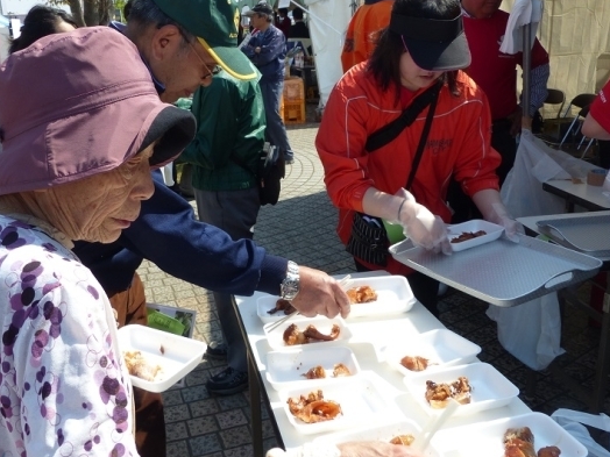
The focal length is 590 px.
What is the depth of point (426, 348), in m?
1.92
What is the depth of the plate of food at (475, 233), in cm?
237.3
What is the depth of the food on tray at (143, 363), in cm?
187.1
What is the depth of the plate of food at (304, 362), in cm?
189.6
